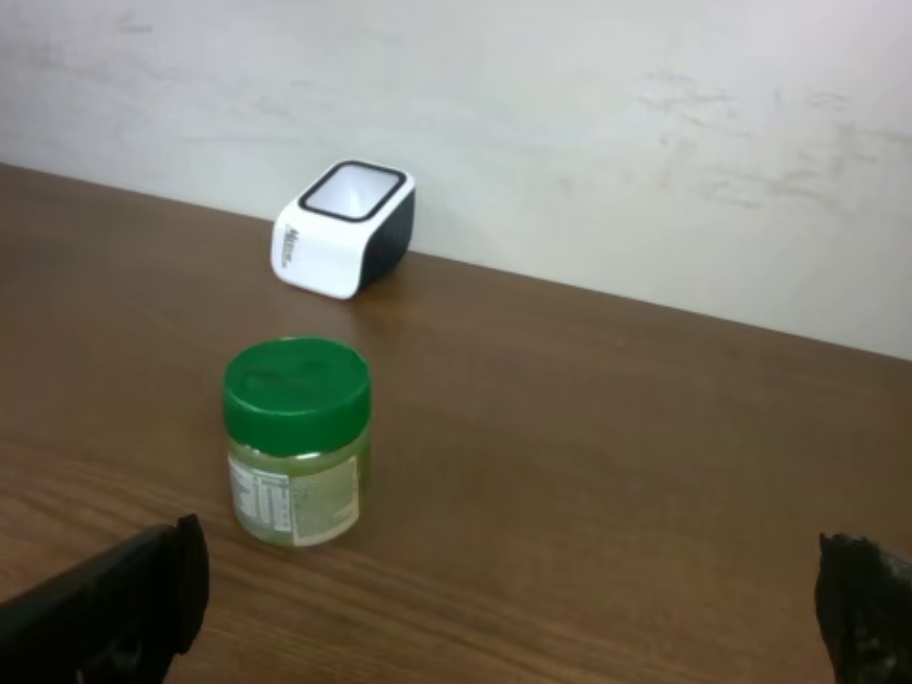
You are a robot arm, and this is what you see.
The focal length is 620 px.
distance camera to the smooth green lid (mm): 277
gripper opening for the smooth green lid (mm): 61
